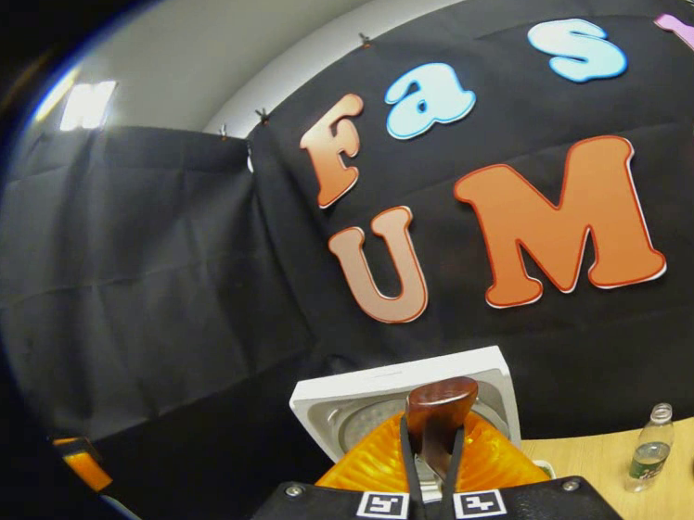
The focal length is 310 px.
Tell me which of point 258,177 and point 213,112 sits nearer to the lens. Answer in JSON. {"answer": "point 258,177"}
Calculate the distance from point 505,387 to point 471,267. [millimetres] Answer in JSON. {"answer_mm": 398}
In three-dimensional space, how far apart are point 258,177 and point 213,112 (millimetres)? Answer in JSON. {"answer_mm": 747}
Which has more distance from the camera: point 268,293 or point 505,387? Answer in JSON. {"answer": "point 268,293"}
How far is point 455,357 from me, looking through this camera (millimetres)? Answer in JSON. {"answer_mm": 243}
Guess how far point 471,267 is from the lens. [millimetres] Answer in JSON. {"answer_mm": 561}
